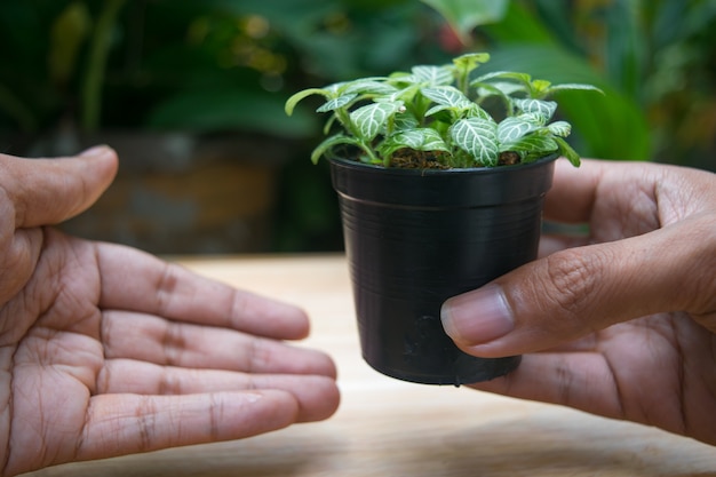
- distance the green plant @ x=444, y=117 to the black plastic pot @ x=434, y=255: 5 centimeters.
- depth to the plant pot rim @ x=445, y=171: 32 centimeters.
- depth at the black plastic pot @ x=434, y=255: 33 centimeters.
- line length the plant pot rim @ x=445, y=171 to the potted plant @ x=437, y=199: 1 centimeter.
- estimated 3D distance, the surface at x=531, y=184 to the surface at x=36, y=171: 17 centimeters.
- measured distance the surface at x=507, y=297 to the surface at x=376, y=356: 5 centimeters.
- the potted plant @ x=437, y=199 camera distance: 33 centimeters.
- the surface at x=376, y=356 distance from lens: 36 centimeters.
